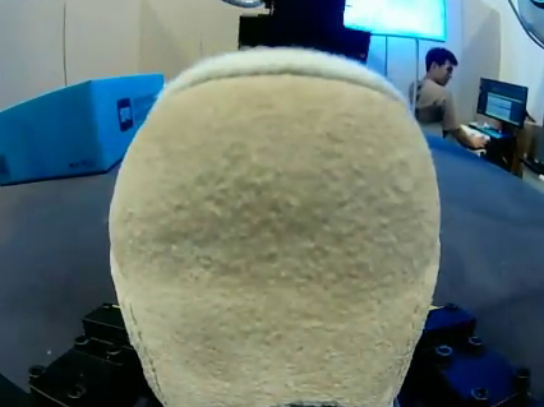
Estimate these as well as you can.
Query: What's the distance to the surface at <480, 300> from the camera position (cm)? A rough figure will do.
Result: 13 cm
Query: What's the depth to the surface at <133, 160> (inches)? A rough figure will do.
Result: 2 in
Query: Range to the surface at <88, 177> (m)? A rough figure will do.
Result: 0.34 m
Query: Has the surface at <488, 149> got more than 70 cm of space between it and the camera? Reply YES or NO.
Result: YES
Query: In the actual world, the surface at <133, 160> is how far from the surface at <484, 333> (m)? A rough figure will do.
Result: 0.18 m
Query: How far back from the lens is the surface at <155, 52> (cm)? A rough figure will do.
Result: 216 cm
